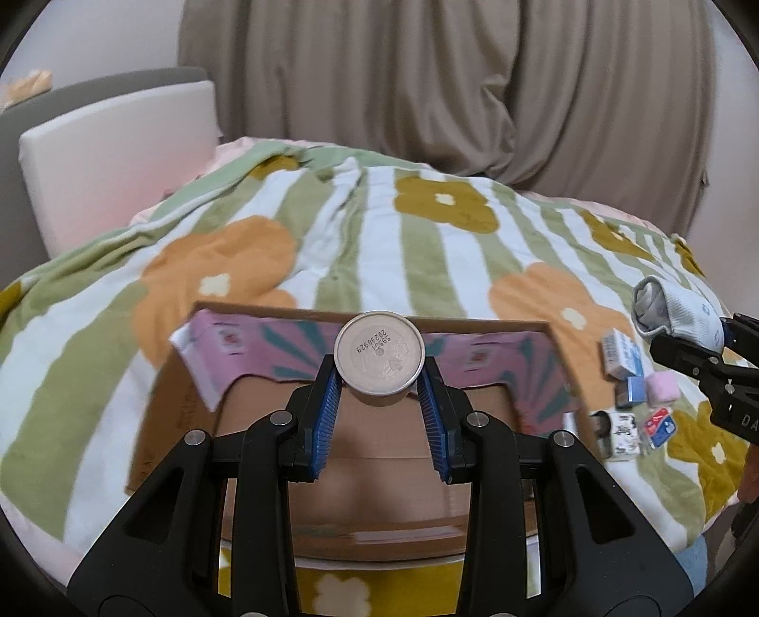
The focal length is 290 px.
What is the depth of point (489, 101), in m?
0.709
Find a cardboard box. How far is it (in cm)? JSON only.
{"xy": [378, 502], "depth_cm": 19.8}
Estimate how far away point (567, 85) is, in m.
0.606
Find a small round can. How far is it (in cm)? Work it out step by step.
Position in the image: (378, 348)
Endpoints: (345, 383), (416, 327)
Apparent size = √((416 − 345)² + (383 − 327)²) = 90 px
Physical size ≈ 3.4 cm
Distance = focal length × physical size / apparent size = 290 × 3.4 / 90 = 11.0 cm
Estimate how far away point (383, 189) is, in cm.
69.0
